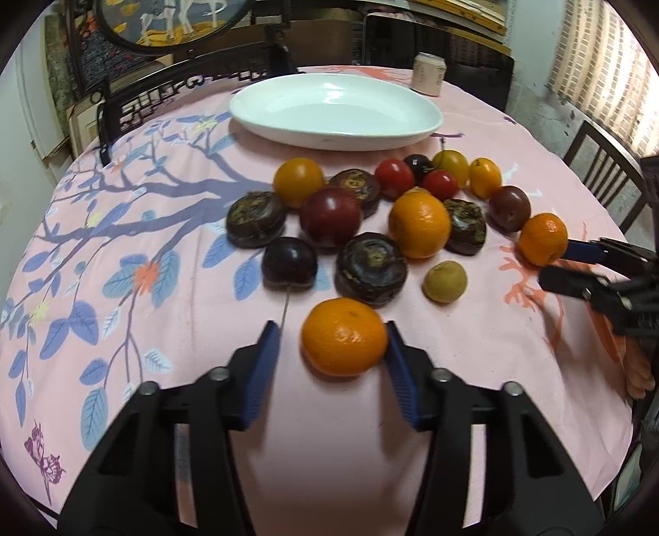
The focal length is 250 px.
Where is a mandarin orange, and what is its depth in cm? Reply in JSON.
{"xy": [344, 336], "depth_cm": 9.9}
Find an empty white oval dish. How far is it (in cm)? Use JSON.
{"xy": [330, 111], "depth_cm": 28.6}
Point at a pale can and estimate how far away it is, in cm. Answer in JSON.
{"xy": [428, 74], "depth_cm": 36.6}
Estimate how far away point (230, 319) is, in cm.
12.7
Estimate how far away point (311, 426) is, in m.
0.098
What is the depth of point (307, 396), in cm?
10.7
